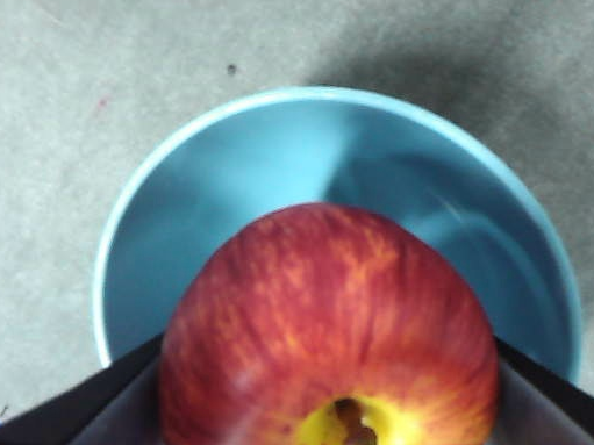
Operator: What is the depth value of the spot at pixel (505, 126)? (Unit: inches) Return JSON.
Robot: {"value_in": 6.2}
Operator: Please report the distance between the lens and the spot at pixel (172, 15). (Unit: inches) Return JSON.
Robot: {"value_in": 6.9}
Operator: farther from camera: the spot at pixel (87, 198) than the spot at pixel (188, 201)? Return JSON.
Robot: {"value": true}
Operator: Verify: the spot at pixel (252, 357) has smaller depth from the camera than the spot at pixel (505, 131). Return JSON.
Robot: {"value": true}
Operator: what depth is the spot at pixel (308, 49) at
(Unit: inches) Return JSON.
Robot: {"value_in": 6.6}
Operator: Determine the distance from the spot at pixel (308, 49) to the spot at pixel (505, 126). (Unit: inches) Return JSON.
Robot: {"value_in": 2.6}
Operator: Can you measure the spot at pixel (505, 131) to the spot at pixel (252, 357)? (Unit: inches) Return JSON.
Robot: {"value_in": 4.4}
